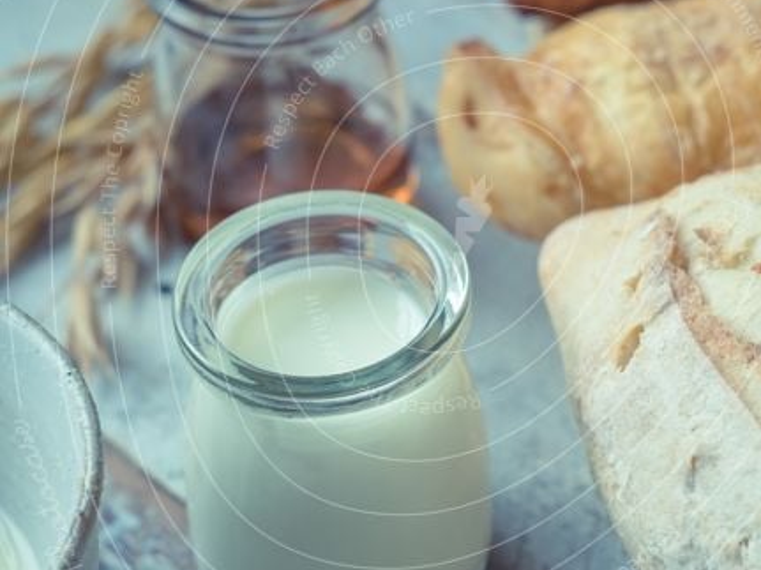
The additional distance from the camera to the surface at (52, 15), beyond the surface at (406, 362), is 170 mm.
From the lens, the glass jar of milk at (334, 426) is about 518 mm away.
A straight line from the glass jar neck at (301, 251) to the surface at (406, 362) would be 43 mm long.
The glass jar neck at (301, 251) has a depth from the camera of 546 mm.
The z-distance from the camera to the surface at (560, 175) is 604 mm.
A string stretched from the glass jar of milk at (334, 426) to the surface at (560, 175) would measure 111 mm.
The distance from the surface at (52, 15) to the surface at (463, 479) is 211 mm.
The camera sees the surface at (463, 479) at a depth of 539 mm.
